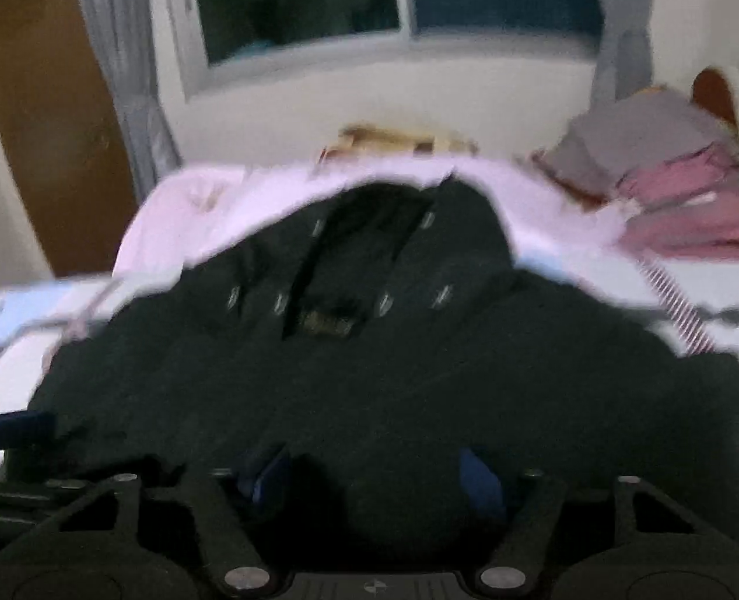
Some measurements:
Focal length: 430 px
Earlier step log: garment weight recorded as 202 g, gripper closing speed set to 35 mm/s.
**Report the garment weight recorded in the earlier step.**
The recorded garment weight was 202 g.

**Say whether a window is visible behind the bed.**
Yes, a window is visible

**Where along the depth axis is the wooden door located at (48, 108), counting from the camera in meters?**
around 1.45 m

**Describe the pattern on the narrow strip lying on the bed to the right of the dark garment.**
It has fine diagonal stripes in dark red and white.

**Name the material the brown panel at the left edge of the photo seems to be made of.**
Wood, by the look of it

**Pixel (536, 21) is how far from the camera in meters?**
around 1.28 m

